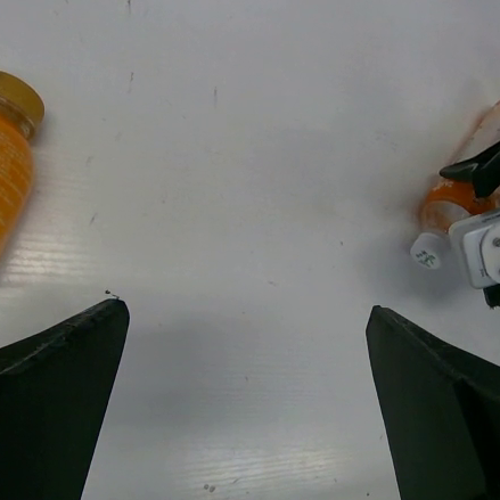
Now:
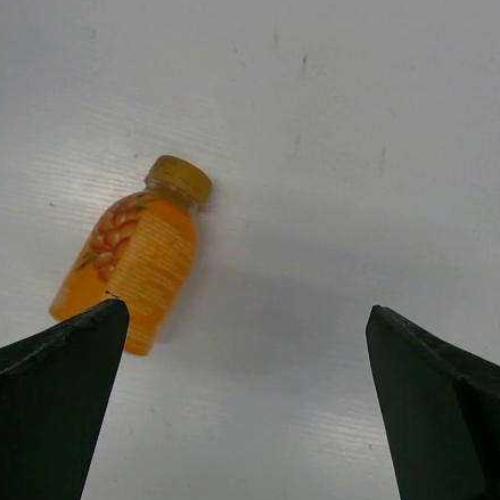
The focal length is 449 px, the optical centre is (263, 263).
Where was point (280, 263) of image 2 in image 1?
[129, 197]
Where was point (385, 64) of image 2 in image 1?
[206, 13]
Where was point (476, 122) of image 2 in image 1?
[292, 69]
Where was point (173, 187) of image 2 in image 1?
[0, 98]
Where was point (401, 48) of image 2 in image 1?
[218, 1]
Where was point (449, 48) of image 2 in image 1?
[259, 5]
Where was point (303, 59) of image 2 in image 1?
[128, 2]
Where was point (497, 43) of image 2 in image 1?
[297, 6]
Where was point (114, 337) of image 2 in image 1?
on the gripper
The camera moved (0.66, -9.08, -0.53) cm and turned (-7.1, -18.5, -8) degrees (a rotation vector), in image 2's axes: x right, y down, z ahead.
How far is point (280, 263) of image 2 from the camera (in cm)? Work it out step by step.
Match in image 1: (129, 197)
Lens distortion: small
Without the rotation = (129, 197) rotated by (7.1, 18.5, 8) degrees = (290, 134)
Shift in y = 134 - 263 = -129 px
Pixels from centre = 134 - 263 = -129 px
Depth = (focal length * move down - pixels from centre * move ahead) / shift = (449 * (-9.08) - (-129) * (-0.53)) / (-129) = (-4076.92 - 68.37) / (-129) = -4145.29 / (-129) = 32.1 cm
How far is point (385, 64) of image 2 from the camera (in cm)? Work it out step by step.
Match in image 1: (206, 13)
Lens distortion: small
Without the rotation = (206, 13) rotated by (7.1, 18.5, 8) degrees = (398, -69)
Shift in y = -69 - 64 = -133 px
Pixels from centre = -69 - 263 = -332 px
Depth = (focal length * move down - pixels from centre * move ahead) / shift = (449 * (-9.08) - (-332) * (-0.53)) / (-133) = (-4076.92 - 175.96) / (-133) = -4252.88 / (-133) = 32.0 cm
